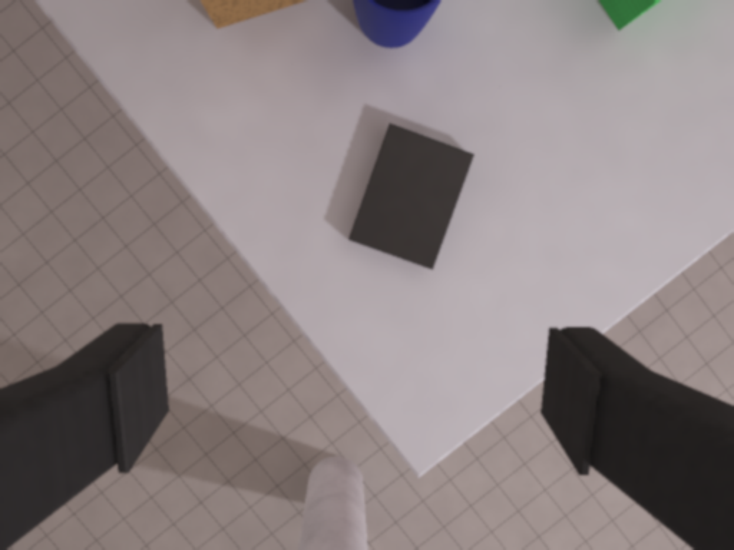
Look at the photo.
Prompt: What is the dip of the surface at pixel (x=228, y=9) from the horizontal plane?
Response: 90 deg

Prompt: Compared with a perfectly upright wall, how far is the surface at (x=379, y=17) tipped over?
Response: 3 deg

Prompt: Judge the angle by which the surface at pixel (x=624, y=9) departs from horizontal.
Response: 90 deg

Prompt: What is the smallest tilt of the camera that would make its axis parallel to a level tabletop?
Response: 86 deg

